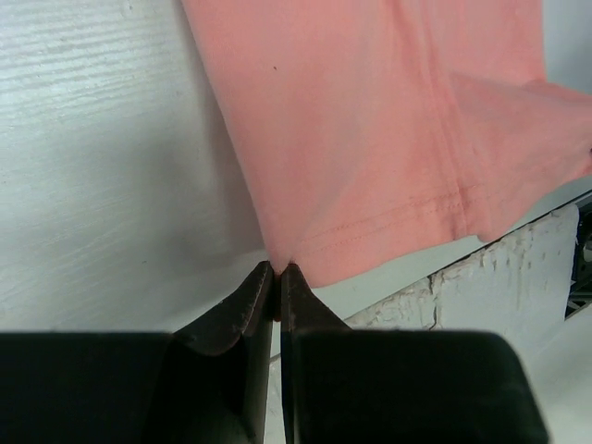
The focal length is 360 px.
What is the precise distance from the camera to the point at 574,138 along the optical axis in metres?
0.202

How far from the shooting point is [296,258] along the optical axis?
0.555 feet

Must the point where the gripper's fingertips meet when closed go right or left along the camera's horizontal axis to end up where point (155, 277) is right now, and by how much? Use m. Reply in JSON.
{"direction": "left", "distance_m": 0.058}

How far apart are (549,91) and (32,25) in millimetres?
262

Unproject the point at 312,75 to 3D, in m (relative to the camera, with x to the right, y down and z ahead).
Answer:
(0.009, -0.069, 0.162)

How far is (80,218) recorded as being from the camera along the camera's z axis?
0.149 metres

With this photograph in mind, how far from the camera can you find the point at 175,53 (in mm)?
149

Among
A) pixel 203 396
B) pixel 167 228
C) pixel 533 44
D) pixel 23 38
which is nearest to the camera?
pixel 203 396

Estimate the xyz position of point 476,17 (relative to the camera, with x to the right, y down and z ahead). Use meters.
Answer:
(0.106, -0.120, 0.204)

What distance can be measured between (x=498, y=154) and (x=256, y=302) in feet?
0.577

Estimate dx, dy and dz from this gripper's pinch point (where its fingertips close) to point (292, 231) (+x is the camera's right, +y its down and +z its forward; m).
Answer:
(0.006, -0.015, 0.016)

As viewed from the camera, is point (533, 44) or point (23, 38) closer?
point (23, 38)

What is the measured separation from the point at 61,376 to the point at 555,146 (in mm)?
249

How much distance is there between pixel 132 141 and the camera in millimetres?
150

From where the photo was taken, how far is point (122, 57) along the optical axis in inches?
5.56

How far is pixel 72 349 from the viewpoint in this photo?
3.3 cm

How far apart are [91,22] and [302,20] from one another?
0.084 m

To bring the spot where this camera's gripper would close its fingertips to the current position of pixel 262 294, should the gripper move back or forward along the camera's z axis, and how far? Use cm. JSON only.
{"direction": "back", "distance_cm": 4.5}

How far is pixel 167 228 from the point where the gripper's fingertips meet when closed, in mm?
56

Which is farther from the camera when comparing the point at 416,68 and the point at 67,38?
the point at 416,68

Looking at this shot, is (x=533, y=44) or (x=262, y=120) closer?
(x=262, y=120)

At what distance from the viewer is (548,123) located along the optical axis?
7.97 inches

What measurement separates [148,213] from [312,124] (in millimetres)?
84

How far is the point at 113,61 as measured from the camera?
0.460ft

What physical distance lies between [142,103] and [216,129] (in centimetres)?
3.3

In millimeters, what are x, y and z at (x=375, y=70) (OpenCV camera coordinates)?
(42, -79, 180)

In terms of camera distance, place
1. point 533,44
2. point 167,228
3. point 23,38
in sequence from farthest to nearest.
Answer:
point 533,44, point 167,228, point 23,38
